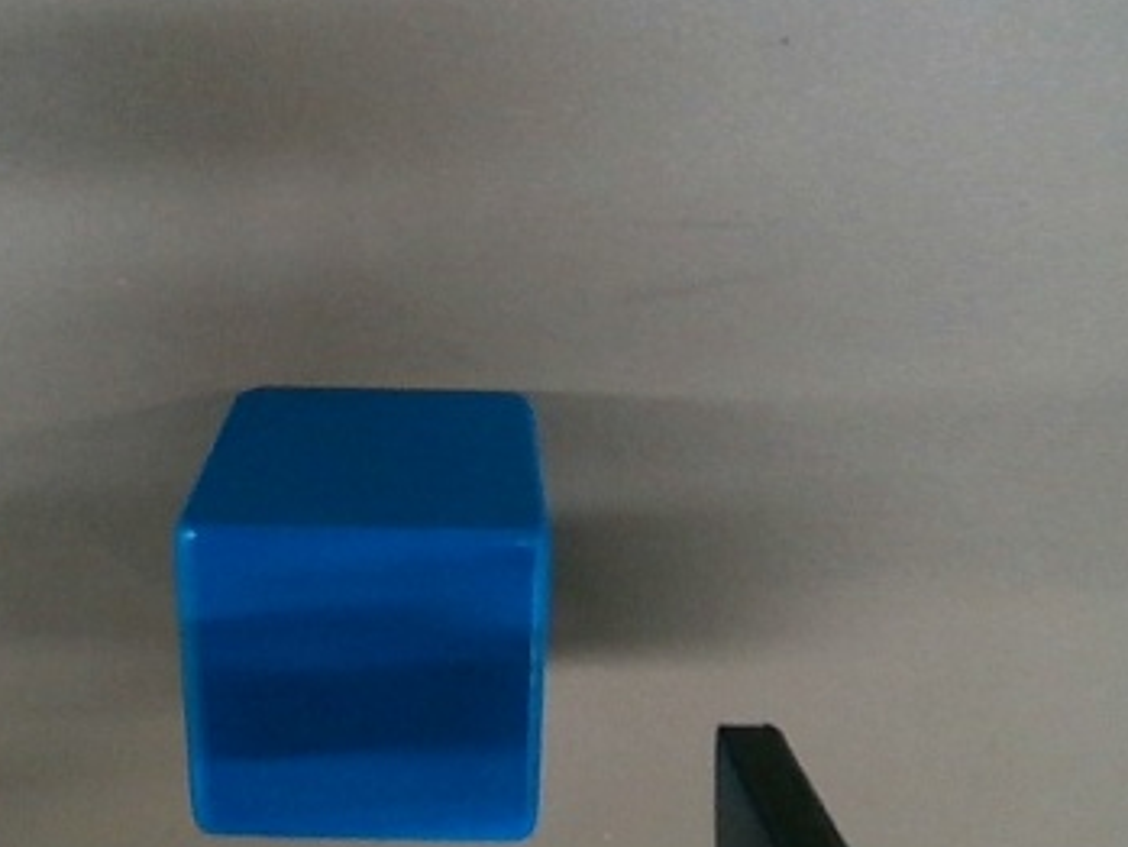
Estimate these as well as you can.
<question>How broad is the small matte deep blue cube?</question>
<answer>~5.0 cm.</answer>
